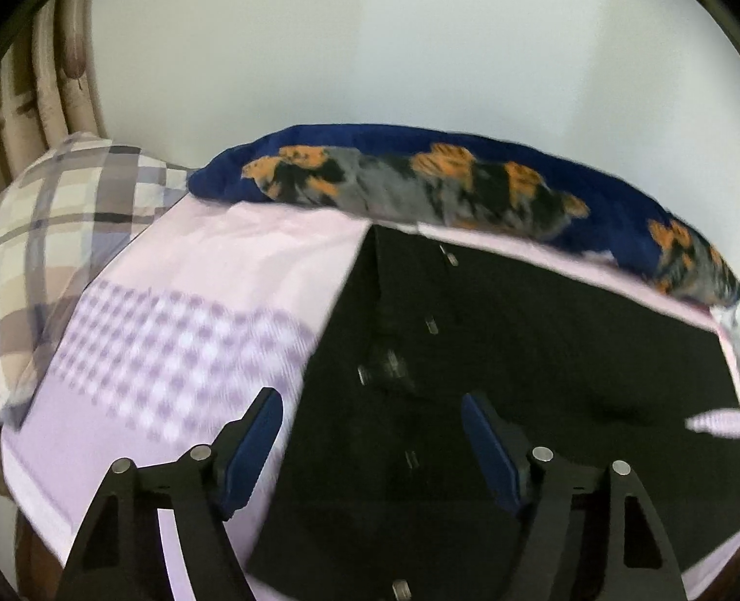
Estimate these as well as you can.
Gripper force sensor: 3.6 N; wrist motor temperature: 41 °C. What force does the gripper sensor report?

The gripper force sensor reports 3.6 N.

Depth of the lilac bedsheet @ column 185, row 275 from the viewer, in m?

0.278

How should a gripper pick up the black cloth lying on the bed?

Pinch a fold or edge and lift gently.

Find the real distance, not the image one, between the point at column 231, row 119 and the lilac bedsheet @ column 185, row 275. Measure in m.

0.369

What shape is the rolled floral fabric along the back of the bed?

It is a long, curved roll.

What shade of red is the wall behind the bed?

It isn't red; the wall is a pale whitish colour.

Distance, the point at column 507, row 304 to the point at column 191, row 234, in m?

0.374

